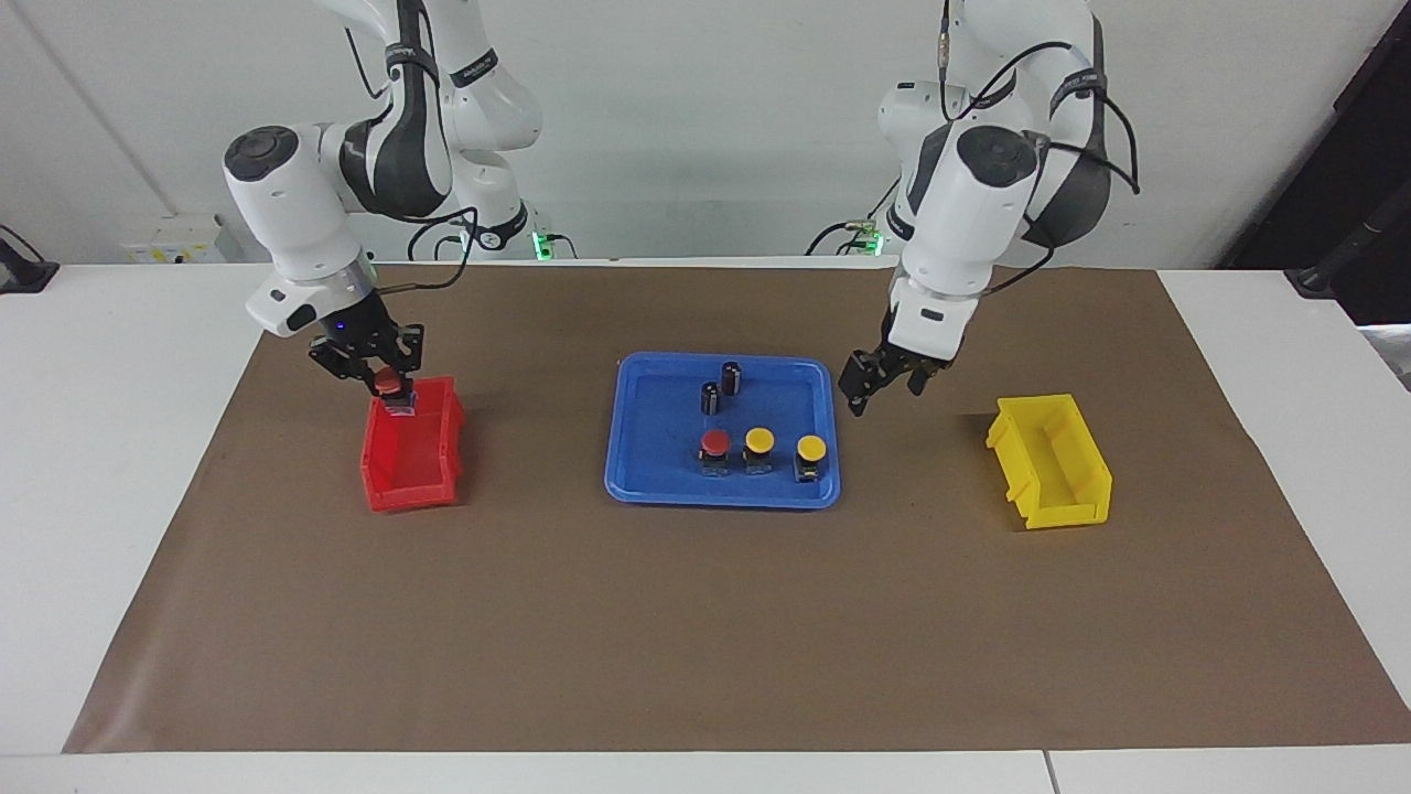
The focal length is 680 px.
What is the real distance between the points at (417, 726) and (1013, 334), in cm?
105.4
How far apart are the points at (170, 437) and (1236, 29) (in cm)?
227.9
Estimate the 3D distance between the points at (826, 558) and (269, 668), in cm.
71.0
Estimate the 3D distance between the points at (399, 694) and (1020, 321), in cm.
109.4
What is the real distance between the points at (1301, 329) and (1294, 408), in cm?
20.0
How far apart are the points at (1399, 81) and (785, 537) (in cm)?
198.4
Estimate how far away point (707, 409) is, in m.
1.05
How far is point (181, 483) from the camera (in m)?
0.96
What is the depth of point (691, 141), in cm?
174.7
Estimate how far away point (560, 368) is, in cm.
110.0
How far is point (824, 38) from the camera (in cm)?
153.9
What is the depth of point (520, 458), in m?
1.00
